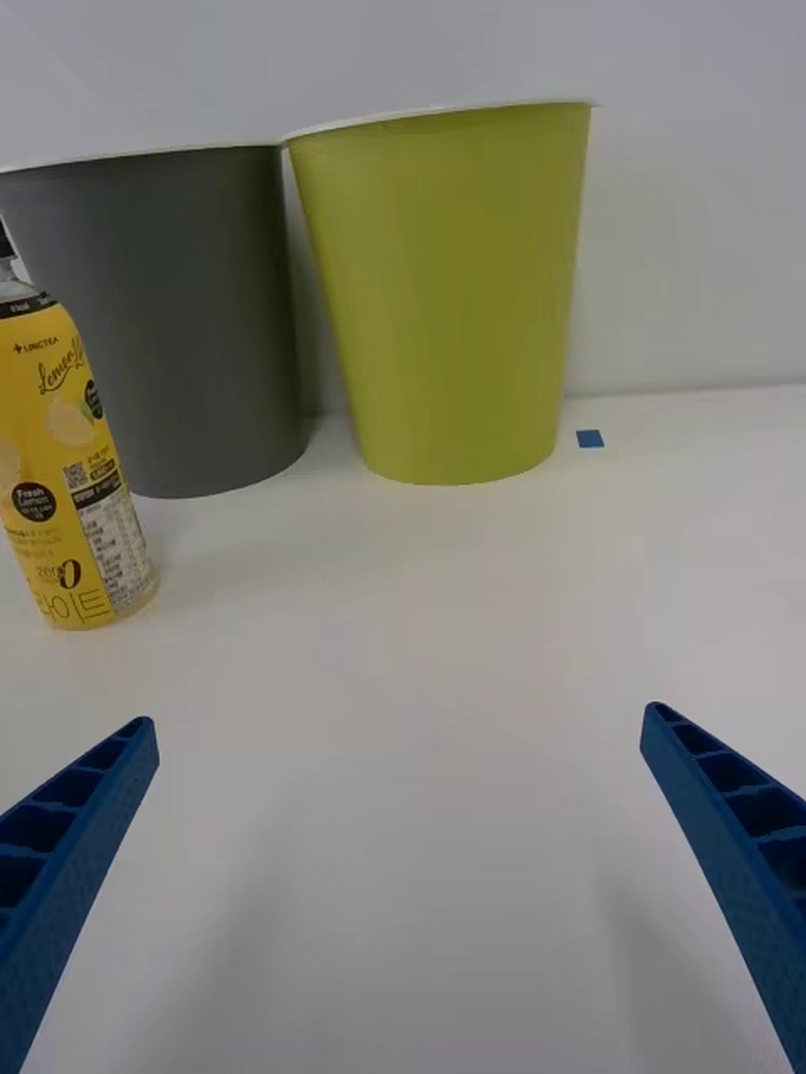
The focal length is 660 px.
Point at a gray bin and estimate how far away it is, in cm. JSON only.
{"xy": [177, 321], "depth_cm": 43.0}
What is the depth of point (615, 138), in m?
0.50
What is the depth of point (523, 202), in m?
0.37
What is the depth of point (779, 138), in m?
0.49
